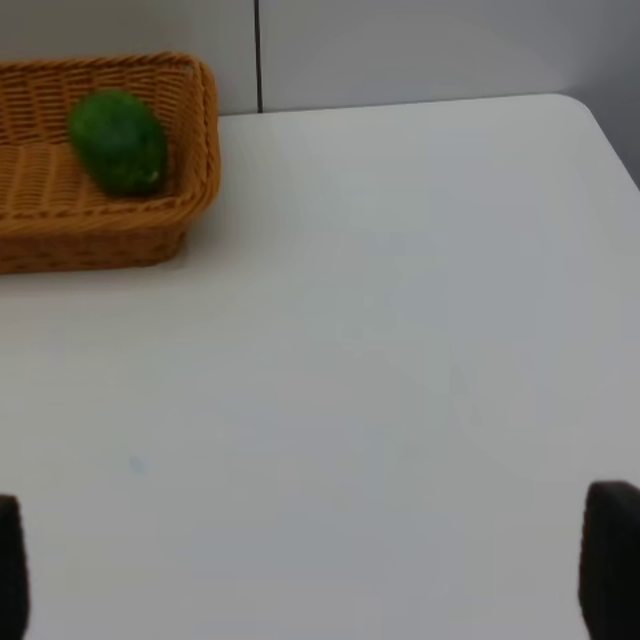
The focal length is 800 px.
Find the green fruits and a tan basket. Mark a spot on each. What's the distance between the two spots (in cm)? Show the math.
Green fruits: pixel (120, 140), depth ≈ 55.9 cm
Tan basket: pixel (27, 246), depth ≈ 51.4 cm
Gap in the image plane ≈ 9.3 cm
Depth gap = 55.9 − 51.4 = 4.5 cm
Total distance = √(gap in the image plane² + depth gap²) = √(9.3² + 4.5²) = 10.3 cm
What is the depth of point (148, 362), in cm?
48.9
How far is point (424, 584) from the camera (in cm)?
38.6
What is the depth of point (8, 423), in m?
0.459
